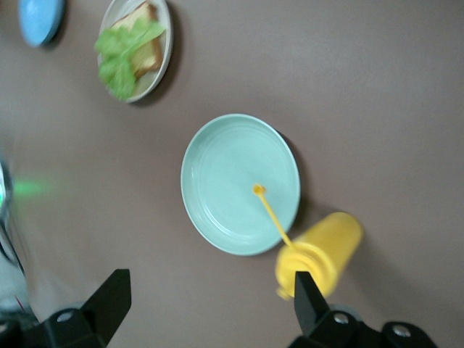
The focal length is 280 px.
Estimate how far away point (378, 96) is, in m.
0.311
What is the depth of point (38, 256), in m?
0.812
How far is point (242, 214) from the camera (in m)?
0.408
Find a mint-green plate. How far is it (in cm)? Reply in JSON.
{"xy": [237, 152], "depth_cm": 40.8}
